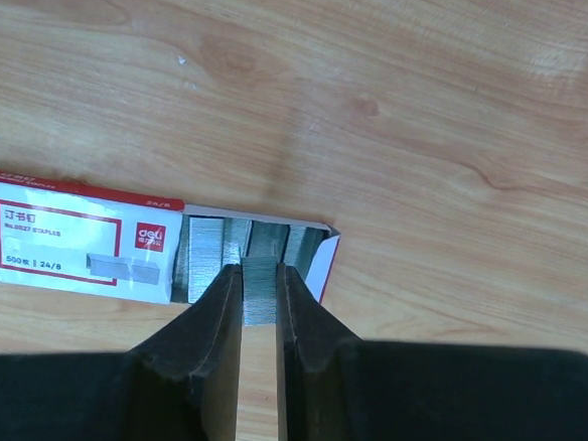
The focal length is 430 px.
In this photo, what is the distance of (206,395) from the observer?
0.062m

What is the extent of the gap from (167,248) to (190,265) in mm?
11

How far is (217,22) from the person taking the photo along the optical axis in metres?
0.135

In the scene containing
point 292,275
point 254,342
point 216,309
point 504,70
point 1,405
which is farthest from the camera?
point 254,342

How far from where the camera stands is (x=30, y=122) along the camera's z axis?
138 millimetres

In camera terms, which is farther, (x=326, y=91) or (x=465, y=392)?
(x=326, y=91)

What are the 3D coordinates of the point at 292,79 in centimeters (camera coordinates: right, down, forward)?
(-0.1, -4.7, 14.4)

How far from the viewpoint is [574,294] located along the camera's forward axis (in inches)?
7.68

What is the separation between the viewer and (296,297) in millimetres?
111

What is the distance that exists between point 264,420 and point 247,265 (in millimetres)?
91

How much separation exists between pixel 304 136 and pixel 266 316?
0.220 ft

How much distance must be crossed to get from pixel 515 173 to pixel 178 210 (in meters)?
0.125

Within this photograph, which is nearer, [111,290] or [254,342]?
[111,290]

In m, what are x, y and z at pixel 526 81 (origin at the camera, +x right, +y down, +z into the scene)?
(0.079, -0.048, 0.155)

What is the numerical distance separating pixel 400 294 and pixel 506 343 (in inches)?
2.35

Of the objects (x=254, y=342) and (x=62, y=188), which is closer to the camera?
(x=62, y=188)

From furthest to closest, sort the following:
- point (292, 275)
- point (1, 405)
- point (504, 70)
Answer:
point (504, 70) → point (292, 275) → point (1, 405)

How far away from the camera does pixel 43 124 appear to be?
13.9cm

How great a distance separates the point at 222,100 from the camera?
0.144 meters

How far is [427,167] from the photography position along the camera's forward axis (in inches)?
6.42

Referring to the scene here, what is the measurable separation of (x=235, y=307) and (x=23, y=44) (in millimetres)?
106

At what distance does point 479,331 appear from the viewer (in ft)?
0.646

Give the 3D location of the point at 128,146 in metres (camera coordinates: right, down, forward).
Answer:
(-0.058, -0.026, 0.146)
